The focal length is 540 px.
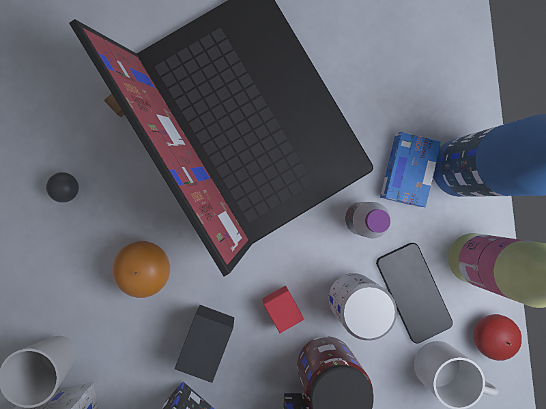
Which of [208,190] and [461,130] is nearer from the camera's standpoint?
[208,190]

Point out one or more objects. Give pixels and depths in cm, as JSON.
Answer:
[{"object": "box", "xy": [410, 169], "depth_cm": 77.3}, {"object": "cup", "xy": [36, 371], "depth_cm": 75.1}, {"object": "mug", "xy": [453, 377], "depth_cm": 80.7}, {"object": "bottle", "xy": [367, 219], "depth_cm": 68.6}]

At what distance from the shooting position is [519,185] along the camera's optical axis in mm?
576

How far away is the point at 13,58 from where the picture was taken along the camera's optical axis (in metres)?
0.78

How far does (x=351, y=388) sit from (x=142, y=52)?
21.19 inches

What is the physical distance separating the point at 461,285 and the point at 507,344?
0.338 feet

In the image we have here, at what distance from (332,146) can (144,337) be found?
39.2 centimetres

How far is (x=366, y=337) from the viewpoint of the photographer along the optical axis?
69.3 centimetres

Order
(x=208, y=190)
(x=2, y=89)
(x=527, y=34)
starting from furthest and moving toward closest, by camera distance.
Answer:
(x=527, y=34), (x=2, y=89), (x=208, y=190)

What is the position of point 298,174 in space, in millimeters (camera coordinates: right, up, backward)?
(37, 43, -785)

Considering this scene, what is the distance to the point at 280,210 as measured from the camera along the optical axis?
78.5 centimetres

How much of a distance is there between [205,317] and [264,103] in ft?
1.03

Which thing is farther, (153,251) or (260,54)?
(260,54)

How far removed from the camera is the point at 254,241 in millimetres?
784

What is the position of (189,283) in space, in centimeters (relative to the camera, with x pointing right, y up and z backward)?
(-12.3, -11.6, -79.1)

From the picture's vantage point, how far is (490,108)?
0.81 meters

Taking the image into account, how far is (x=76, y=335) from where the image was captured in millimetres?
784

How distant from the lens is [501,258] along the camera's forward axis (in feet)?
2.13
